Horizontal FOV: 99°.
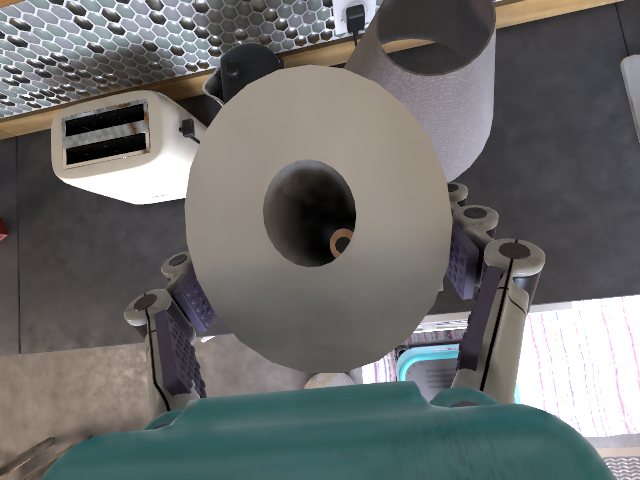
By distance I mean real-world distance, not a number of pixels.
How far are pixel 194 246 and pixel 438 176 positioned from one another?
93 mm

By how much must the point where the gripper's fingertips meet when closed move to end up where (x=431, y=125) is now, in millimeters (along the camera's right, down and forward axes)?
(112, -103, 127)

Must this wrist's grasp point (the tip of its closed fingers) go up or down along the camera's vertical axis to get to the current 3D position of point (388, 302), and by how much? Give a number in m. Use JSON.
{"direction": "down", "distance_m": 0.035}

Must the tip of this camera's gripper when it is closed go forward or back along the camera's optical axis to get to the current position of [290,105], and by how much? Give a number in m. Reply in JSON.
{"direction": "back", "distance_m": 0.046}

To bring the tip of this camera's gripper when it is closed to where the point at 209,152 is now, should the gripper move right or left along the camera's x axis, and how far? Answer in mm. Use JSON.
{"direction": "left", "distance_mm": 45}

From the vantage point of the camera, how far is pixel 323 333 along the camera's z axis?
3.73 inches

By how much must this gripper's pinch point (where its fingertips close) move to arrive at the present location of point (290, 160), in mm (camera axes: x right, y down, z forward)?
(-13, -16, -48)

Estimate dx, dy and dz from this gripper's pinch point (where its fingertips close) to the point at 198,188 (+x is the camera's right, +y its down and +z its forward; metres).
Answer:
(-0.049, -0.007, -0.043)

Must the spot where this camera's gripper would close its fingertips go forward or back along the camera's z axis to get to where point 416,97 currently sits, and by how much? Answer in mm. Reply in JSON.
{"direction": "forward", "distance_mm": 103}

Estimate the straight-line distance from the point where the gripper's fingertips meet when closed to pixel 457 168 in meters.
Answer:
0.278

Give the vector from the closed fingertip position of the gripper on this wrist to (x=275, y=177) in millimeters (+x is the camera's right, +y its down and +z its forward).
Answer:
(-19, -10, -46)

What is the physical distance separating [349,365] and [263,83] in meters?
0.109

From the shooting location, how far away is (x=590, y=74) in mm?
571

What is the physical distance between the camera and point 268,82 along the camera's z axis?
10.5 cm

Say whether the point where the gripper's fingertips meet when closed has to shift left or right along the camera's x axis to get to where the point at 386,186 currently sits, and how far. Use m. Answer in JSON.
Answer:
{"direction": "right", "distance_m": 0.022}

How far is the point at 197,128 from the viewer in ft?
1.910

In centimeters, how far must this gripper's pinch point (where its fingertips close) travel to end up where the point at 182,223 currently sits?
63.3

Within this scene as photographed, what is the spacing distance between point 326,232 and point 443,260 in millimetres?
188

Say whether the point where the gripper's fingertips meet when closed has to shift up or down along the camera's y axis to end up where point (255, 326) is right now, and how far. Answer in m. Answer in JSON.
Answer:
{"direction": "down", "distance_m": 0.045}

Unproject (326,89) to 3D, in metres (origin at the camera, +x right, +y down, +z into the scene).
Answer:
(0.002, -0.056, 0.101)
